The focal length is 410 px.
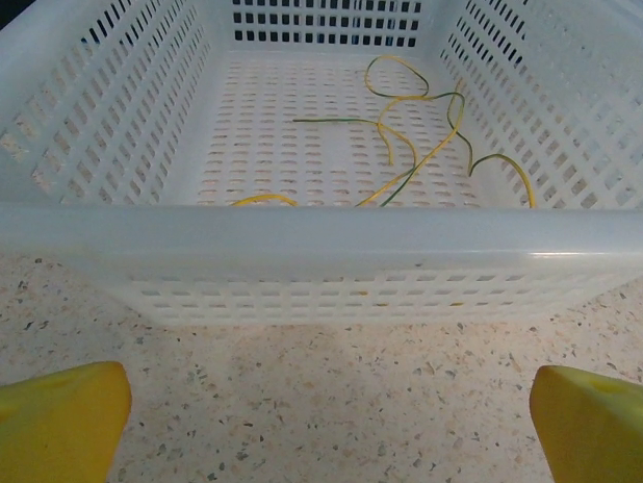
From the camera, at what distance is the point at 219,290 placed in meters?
0.135

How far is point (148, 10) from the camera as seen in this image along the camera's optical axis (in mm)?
237

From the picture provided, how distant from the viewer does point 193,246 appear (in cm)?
8.4

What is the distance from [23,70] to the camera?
0.139 metres

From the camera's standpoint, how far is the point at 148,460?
5.87 inches

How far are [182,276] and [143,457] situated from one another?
0.080 m

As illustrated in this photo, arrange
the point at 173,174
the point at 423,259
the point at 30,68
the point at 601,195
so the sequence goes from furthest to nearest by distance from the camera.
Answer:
the point at 173,174 > the point at 601,195 > the point at 30,68 > the point at 423,259

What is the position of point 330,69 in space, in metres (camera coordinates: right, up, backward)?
(0.008, 0.151, -0.353)

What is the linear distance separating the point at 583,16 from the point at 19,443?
0.276 m

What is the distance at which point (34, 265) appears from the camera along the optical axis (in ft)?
0.670

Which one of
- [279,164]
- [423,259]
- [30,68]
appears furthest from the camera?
[279,164]

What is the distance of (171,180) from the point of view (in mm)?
229

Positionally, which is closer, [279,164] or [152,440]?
[152,440]

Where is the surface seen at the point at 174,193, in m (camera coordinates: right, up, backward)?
(-0.082, 0.027, -0.226)

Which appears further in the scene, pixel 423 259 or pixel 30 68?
pixel 30 68

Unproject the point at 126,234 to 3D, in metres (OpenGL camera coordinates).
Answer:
(-0.041, 0.001, -0.085)

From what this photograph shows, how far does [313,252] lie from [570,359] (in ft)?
0.532

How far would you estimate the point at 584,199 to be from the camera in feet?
0.609

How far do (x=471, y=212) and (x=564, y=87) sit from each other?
16.6 cm

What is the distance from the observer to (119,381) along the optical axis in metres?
0.092

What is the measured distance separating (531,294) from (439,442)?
6.8 cm

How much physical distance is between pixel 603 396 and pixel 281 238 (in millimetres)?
68

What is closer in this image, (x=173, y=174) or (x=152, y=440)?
(x=152, y=440)
